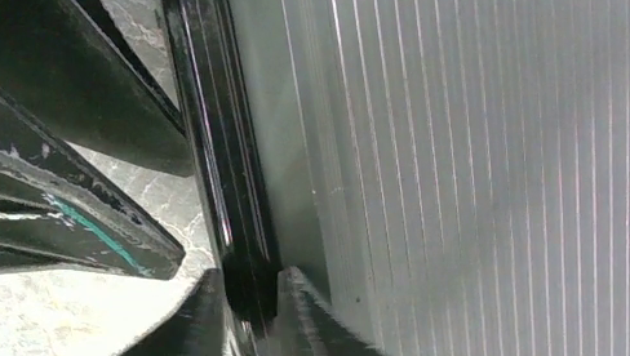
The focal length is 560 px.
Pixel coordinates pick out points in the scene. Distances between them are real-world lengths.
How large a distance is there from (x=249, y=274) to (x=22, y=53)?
7.9 cm

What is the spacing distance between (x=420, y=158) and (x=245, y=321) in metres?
0.06

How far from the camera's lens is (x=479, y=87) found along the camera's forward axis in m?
0.15

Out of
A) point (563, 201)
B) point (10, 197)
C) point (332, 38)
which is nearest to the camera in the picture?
point (10, 197)

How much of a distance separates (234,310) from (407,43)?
3.15 inches

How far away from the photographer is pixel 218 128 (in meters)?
0.14

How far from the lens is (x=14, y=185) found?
11.2cm

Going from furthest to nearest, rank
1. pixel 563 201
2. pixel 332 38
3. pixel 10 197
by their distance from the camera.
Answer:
1. pixel 563 201
2. pixel 332 38
3. pixel 10 197

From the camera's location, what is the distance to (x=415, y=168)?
14.6 cm

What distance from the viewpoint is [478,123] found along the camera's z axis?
0.484 ft

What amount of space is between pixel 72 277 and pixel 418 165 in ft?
0.53

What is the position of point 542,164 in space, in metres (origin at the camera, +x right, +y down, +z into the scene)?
(0.059, -0.003, 0.153)

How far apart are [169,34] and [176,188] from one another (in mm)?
107

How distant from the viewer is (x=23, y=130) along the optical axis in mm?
103

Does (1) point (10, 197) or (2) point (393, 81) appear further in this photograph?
(2) point (393, 81)

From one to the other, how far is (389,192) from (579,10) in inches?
2.58

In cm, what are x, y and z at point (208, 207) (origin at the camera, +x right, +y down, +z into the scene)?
(-2.8, 0.8, 14.1)

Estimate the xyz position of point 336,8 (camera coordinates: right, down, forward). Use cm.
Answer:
(0.5, -4.0, 13.5)

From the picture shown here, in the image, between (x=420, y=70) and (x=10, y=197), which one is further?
(x=420, y=70)

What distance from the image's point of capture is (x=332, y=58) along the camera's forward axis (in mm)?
136

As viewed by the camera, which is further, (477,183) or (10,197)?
(477,183)

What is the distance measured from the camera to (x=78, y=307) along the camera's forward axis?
0.23 meters

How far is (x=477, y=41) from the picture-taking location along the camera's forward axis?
145mm
